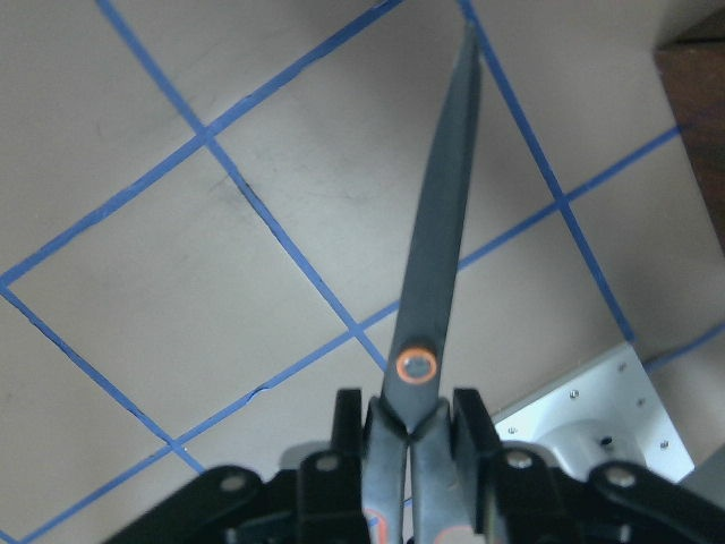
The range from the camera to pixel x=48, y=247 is 46 cm.
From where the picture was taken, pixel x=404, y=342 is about 14 cm away.
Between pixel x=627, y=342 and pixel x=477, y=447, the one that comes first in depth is pixel x=477, y=447.
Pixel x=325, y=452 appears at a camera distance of 12 cm.
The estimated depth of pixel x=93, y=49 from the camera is 41 cm.
